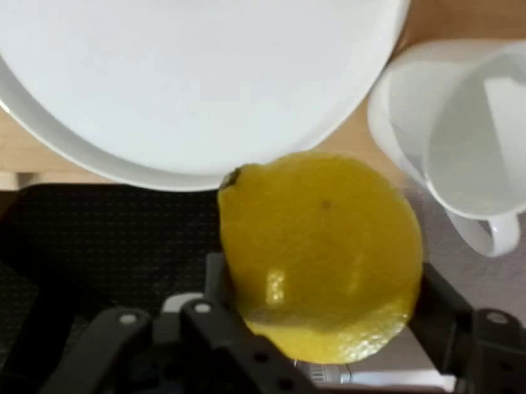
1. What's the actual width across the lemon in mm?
Close to 62 mm.
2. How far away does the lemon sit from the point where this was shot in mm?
It's 139 mm away.
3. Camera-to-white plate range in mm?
About 283 mm from the camera.
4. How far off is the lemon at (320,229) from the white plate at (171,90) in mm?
Estimated: 180 mm.
